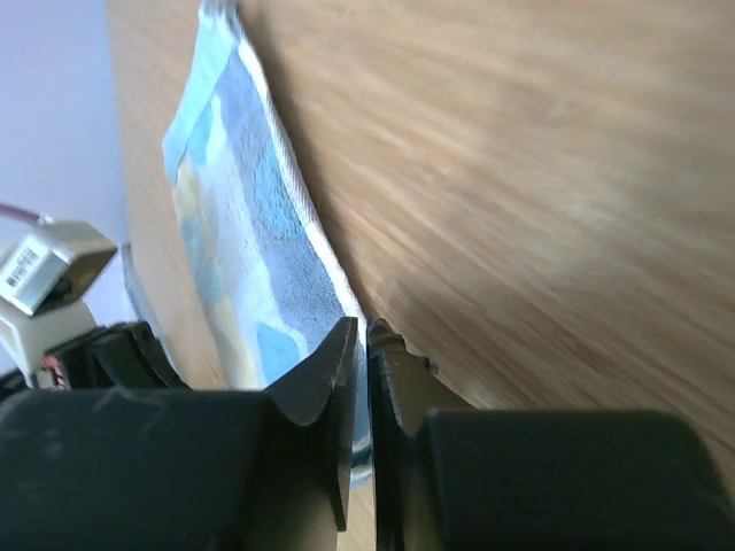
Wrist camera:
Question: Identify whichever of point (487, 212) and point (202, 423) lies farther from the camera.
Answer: point (487, 212)

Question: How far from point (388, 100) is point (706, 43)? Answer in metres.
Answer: 0.083 m

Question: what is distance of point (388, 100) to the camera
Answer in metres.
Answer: 0.137 m

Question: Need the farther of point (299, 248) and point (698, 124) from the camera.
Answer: point (299, 248)

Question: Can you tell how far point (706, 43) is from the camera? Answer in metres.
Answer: 0.072 m

